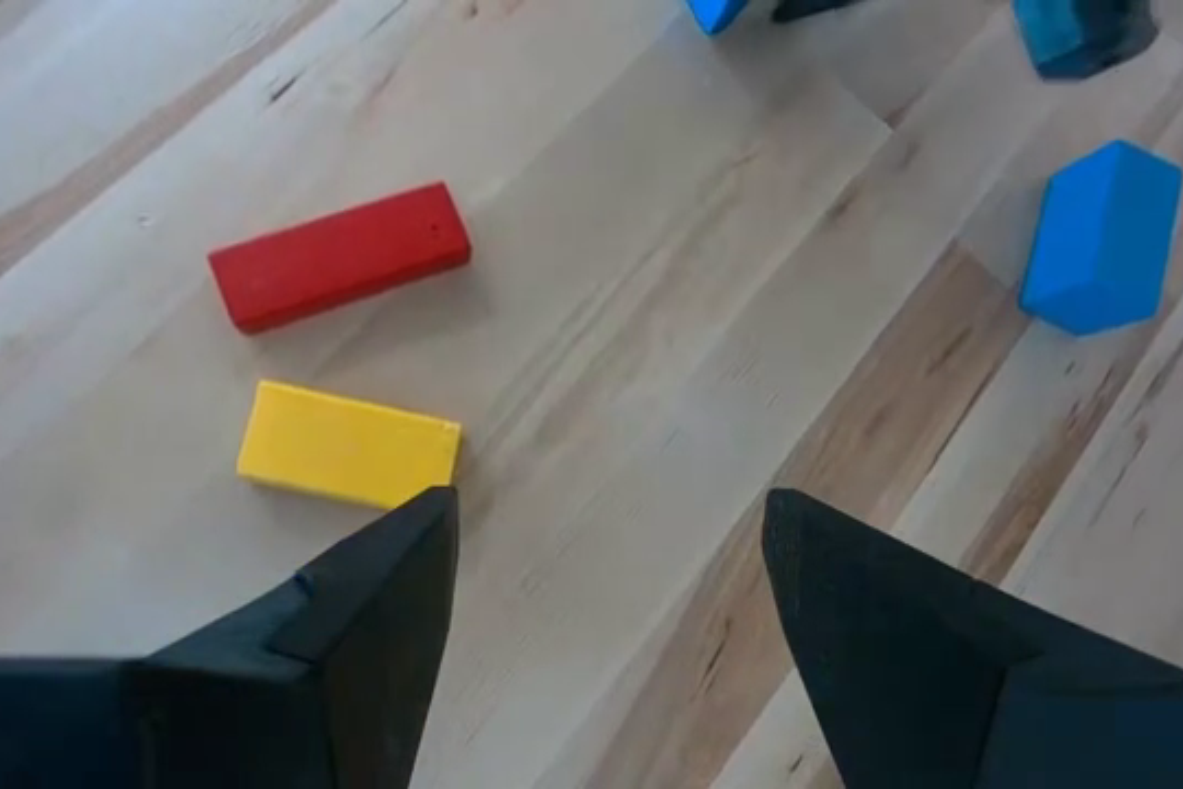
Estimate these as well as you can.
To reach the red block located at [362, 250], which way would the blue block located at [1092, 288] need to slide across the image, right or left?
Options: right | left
left
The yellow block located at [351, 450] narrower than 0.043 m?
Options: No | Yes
Yes
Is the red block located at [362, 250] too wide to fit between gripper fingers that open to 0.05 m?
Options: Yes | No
No
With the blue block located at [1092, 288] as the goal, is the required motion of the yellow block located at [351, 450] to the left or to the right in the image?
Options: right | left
right
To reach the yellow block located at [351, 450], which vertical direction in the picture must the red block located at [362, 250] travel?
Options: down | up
down
